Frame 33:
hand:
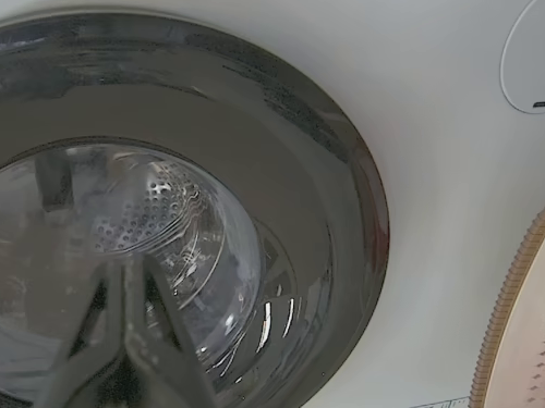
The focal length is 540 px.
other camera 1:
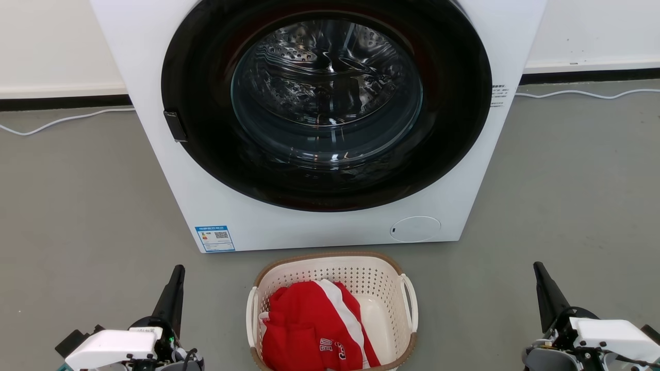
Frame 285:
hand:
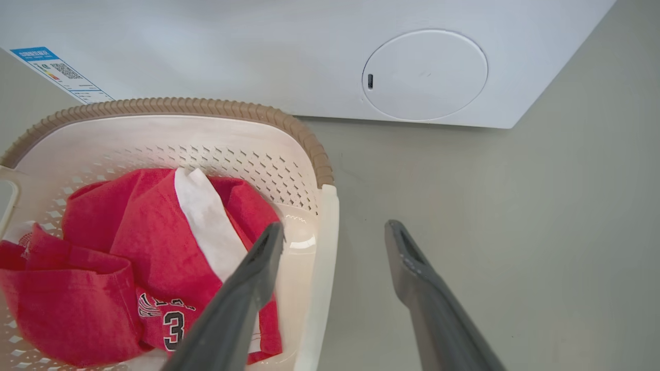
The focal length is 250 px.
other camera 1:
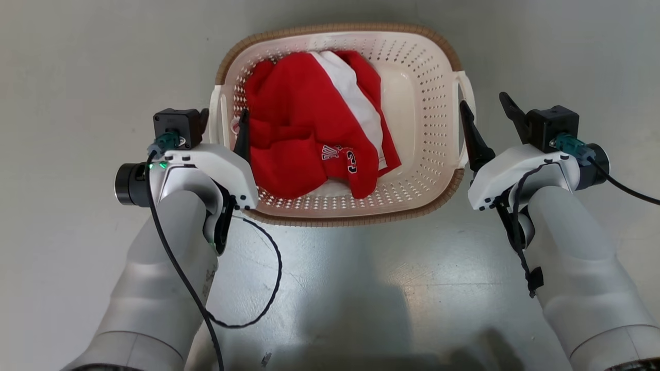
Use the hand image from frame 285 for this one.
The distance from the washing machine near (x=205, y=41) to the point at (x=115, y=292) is 22.3 centimeters.
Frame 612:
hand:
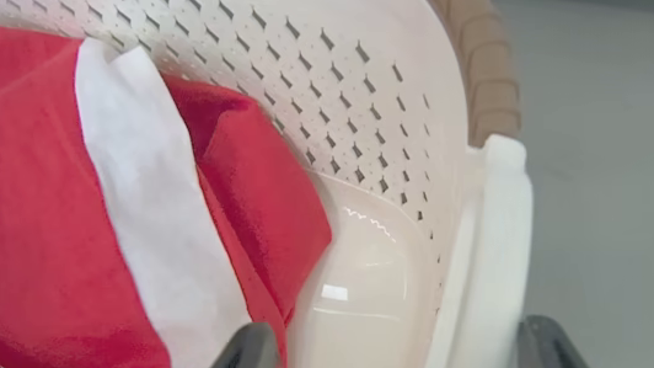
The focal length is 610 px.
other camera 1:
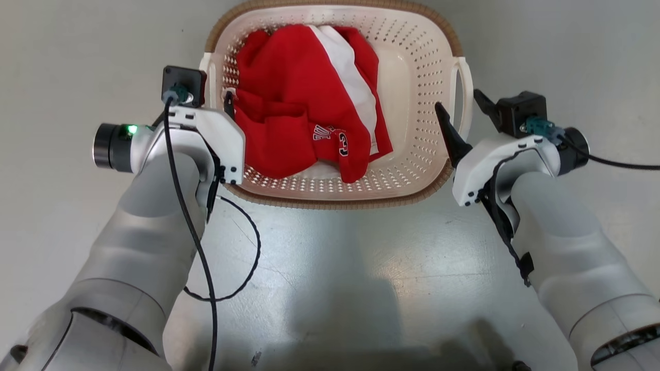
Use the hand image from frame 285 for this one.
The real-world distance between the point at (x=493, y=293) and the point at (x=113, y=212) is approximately 36.7 centimeters.
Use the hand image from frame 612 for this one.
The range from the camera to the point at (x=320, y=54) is 18.3 centimeters.
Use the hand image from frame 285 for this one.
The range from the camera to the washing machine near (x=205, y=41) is 22.5 centimeters.
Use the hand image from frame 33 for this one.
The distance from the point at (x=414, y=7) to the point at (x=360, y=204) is 14.2 centimeters.
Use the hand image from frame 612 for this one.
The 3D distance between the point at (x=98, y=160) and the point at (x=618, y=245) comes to 20.9 centimeters.
